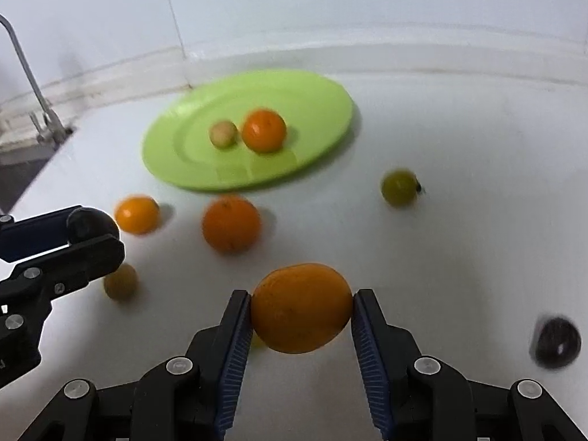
Can you tell how far the big orange at (263, 132) is from the camera (cm)?
30
Out of the green plate at (314, 106) and the orange fruit at (301, 305), which one is the farther away?
green plate
From this photo, how wide is the big orange at (263, 132) (cm)?
4
